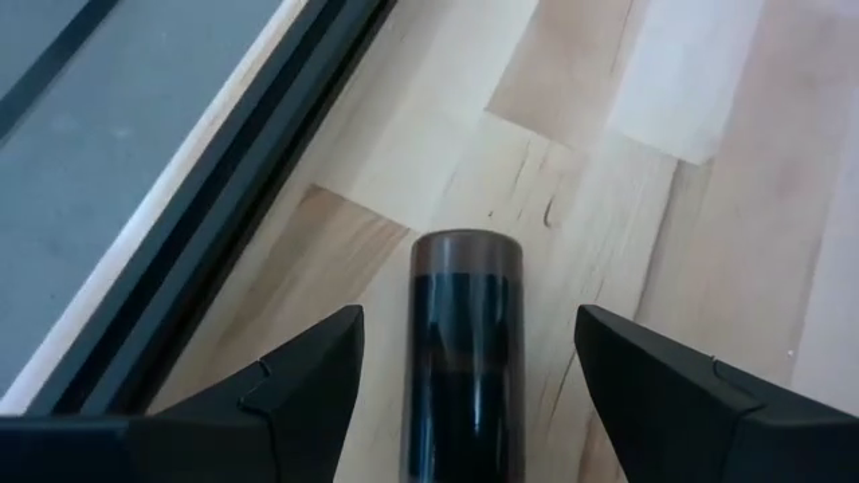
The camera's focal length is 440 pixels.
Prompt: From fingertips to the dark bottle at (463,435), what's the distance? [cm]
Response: about 2.7 cm

